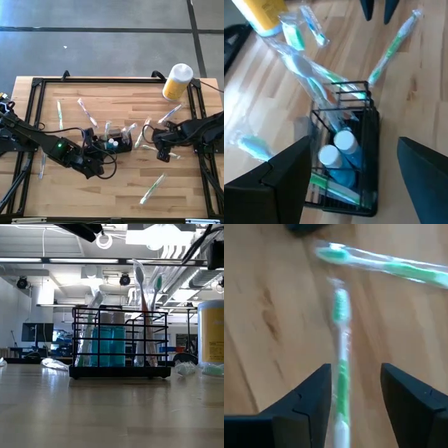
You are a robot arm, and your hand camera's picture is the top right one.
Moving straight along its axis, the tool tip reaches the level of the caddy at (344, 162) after 10.2 centimeters.
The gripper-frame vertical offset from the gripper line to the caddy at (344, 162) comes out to 7.6 centimeters down.
